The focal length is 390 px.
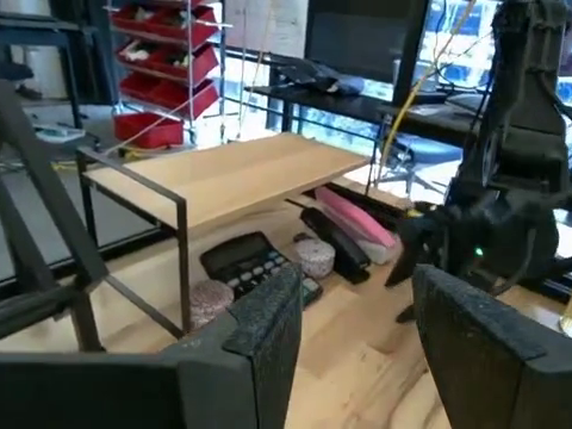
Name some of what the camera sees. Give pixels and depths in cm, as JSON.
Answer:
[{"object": "shelf", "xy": [228, 179], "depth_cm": 53.0}]

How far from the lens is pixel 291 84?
9.245 feet

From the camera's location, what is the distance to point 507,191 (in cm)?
38.2

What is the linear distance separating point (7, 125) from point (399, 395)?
0.463m

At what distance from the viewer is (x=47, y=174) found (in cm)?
34.6

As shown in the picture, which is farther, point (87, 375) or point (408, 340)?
point (408, 340)

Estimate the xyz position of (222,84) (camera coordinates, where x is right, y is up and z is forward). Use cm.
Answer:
(-57.5, 119.1, 357.4)

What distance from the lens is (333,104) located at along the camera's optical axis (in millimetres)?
2541

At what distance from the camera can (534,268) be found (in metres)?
0.354

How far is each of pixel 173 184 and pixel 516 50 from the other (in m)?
0.442

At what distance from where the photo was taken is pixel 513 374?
60 mm

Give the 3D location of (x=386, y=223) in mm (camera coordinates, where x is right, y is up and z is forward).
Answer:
(205, -18, 772)

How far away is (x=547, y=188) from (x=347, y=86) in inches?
100.41

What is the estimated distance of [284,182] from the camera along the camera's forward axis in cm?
53.8

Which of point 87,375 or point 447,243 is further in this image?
point 447,243

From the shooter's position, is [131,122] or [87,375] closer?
[87,375]

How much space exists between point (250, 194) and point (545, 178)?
332 mm

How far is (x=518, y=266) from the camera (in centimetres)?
35.2
